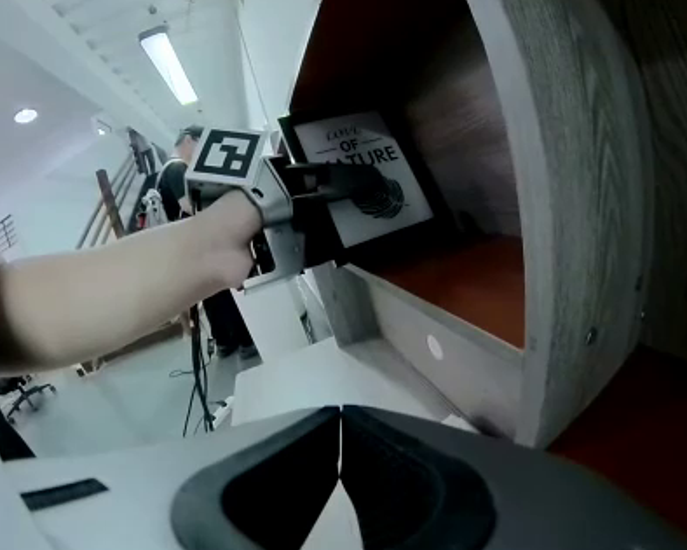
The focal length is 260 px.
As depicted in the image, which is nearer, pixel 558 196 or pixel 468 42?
pixel 558 196

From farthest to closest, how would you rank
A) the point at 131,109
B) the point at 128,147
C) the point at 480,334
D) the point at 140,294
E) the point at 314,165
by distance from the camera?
1. the point at 128,147
2. the point at 131,109
3. the point at 314,165
4. the point at 140,294
5. the point at 480,334

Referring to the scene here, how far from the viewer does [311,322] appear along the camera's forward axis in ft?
6.99

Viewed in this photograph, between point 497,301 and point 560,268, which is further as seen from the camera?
point 497,301

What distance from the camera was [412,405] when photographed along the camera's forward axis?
50.5cm

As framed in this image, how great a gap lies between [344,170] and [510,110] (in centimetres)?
20.7

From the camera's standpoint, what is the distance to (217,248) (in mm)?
220

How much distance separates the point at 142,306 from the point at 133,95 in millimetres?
3445

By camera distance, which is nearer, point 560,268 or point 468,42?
point 560,268

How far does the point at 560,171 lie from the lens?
0.203ft

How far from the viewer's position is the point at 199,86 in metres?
2.43

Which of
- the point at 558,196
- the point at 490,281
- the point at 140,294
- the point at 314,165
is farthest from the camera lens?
the point at 314,165

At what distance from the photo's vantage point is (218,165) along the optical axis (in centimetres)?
21.2

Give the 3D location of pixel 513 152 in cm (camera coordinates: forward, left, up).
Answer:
(6.7, -5.1, 3.7)

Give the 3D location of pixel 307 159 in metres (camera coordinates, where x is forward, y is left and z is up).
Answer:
(0.292, 0.042, 0.136)

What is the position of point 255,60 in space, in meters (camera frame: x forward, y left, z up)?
(1.145, 0.472, 1.161)

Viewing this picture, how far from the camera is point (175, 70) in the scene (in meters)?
1.58

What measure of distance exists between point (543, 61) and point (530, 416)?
0.13 m

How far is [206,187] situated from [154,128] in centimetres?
405.4

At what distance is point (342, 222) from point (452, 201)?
13.3 centimetres

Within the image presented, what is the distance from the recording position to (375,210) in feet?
0.95

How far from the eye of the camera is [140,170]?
4064mm

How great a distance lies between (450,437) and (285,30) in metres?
0.95
